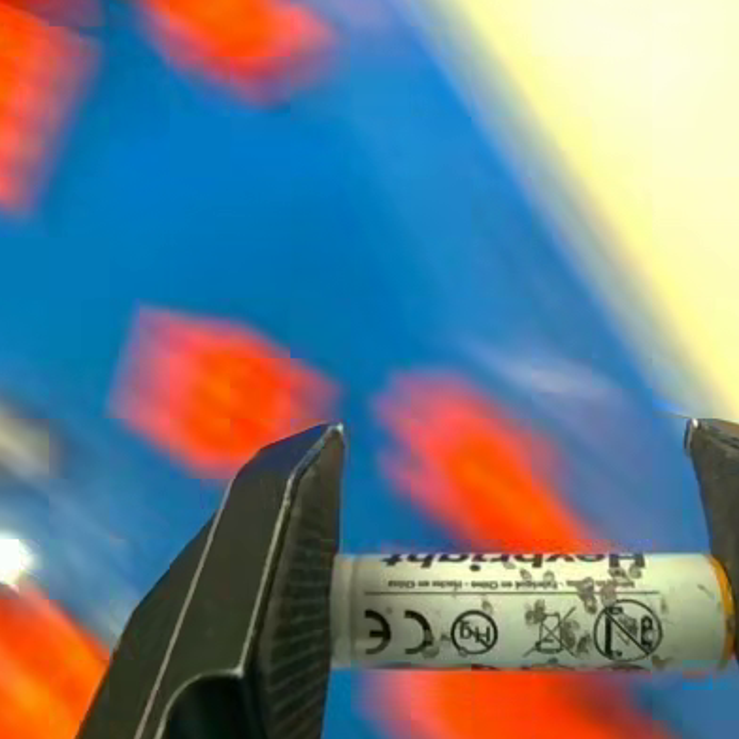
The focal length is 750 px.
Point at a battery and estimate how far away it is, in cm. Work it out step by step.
Position in the image: (479, 613)
Edges: (531, 668), (533, 555)
Size in the image = sqrt((533 - 531)^2 + (668 - 555)^2) = 113 px
Physical size: about 1.3 cm
Distance from the camera = focal length * physical size / size in the image = 750 * 1.3 / 113 = 8.6 cm
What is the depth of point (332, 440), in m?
0.099
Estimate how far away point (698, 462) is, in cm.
10.1
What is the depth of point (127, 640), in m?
0.064
